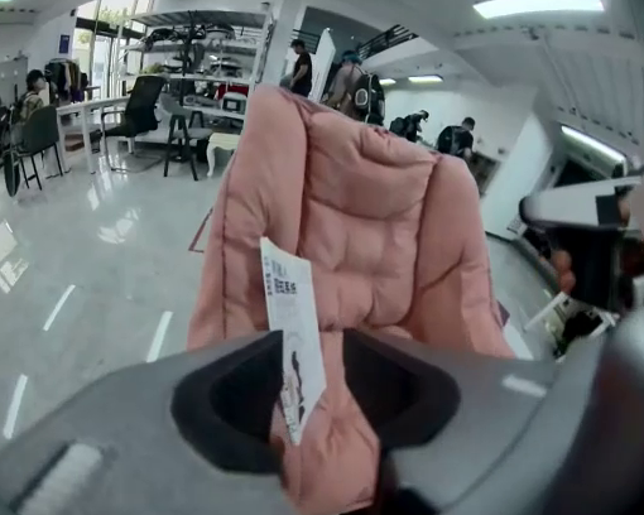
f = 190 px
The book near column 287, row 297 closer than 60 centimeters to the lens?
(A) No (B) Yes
B
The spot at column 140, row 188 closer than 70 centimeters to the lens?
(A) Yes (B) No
B
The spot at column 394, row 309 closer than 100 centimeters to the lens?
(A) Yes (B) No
A
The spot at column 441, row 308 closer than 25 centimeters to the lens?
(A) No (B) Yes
A
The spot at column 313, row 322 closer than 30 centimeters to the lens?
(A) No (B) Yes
A
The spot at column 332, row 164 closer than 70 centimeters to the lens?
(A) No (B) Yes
B
